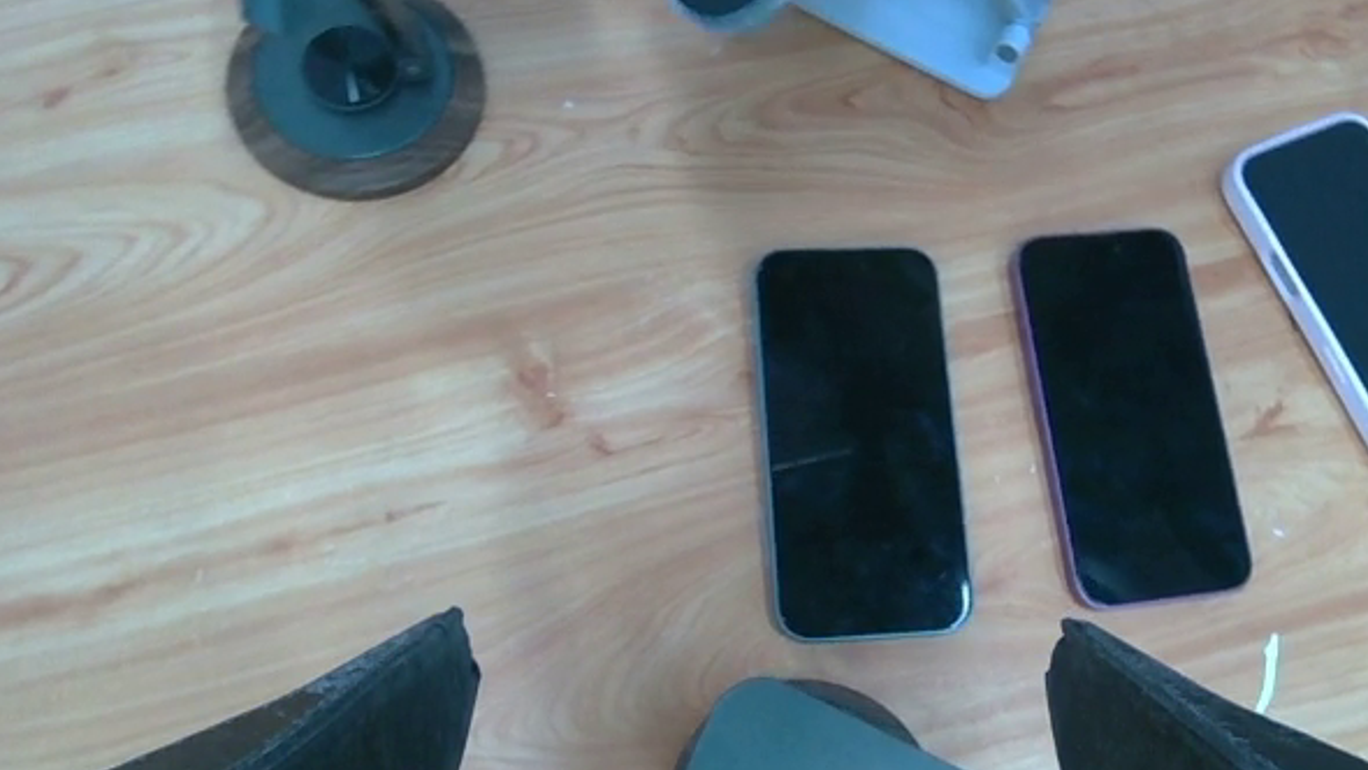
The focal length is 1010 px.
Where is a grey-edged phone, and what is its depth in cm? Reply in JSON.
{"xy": [859, 437], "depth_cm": 36.6}
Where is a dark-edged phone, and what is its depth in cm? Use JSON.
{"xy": [1132, 413], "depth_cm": 38.0}
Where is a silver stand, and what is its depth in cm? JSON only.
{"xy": [928, 8], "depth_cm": 40.7}
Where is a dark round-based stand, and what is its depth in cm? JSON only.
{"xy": [348, 77], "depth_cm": 36.5}
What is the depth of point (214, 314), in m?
0.356
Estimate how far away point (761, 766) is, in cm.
26.4
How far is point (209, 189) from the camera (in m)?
0.366
